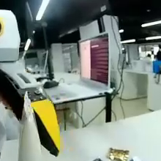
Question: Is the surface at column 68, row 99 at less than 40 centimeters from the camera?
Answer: no

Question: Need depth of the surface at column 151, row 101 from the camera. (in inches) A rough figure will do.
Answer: 112 inches

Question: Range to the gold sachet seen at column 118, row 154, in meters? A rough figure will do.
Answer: 0.41 meters

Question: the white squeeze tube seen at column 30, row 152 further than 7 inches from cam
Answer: no

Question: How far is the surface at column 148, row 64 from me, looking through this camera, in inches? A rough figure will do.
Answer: 122 inches

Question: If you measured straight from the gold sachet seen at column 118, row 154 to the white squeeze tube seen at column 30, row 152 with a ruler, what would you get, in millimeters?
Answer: 398 millimeters

